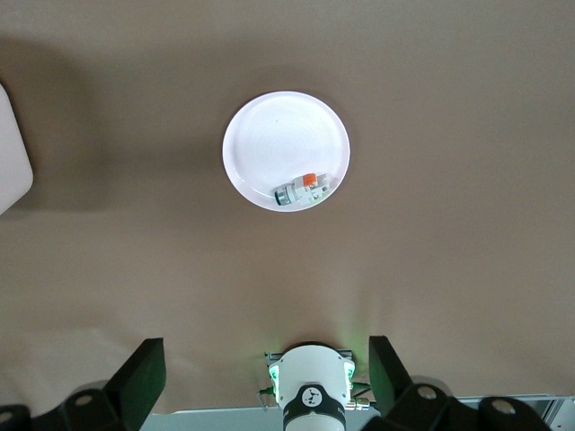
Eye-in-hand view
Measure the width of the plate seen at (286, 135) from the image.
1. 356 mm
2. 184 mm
2

